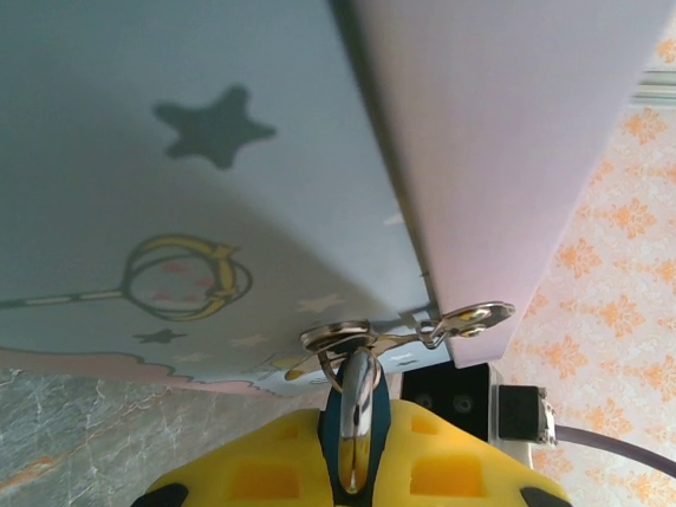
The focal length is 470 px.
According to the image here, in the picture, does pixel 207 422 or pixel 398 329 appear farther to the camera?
pixel 207 422

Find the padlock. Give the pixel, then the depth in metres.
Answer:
(353, 404), 0.065 metres

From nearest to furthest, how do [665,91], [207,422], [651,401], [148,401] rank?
[148,401] < [207,422] < [651,401] < [665,91]

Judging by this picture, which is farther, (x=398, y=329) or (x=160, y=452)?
(x=160, y=452)

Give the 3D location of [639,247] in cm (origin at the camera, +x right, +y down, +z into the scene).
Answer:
(42.3, -0.8, 63.8)

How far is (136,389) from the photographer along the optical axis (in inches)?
6.65

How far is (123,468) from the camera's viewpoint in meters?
0.17

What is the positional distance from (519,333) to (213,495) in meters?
0.66

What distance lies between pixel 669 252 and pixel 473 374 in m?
0.58

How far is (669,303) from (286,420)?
69.8 cm

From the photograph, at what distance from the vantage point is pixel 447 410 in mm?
201

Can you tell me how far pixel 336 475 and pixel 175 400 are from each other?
5.67 inches

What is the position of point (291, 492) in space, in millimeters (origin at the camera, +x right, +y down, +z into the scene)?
(-7, 36, 69)

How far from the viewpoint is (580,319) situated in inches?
25.18

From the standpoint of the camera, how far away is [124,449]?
0.17 m

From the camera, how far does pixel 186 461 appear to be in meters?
0.21

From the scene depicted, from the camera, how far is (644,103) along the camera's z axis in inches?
26.56

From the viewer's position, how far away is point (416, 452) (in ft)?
0.24
